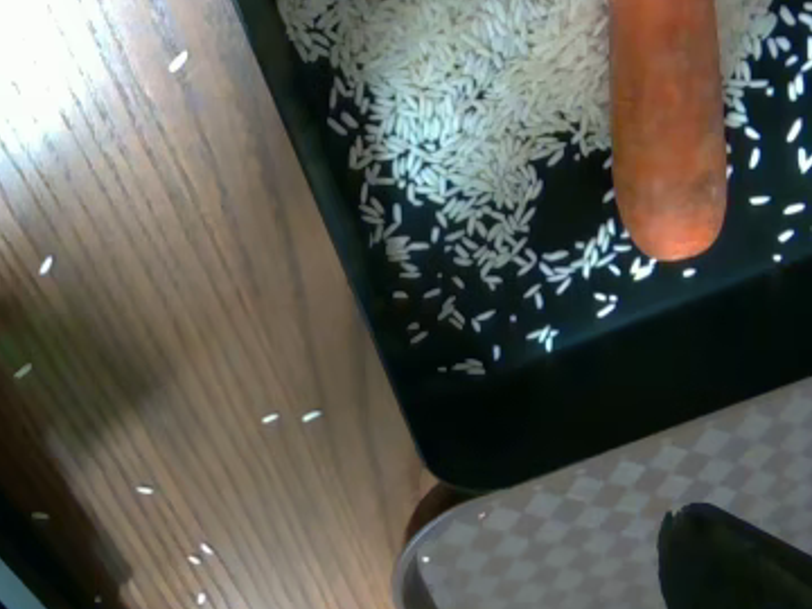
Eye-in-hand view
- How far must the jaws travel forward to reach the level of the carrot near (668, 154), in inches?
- 4.5 in in the pointing direction.
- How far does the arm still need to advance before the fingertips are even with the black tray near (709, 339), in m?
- 0.142 m more.
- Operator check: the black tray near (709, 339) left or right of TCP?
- The answer is right.
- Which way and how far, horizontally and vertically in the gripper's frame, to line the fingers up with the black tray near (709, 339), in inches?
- Move the gripper 5.2 in to the right and 2.0 in down.
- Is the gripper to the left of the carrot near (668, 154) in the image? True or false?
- true
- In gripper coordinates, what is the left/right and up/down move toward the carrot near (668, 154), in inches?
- The alignment correction needed for the carrot near (668, 154) in the gripper's frame is 3.6 in to the right and 0.8 in up.
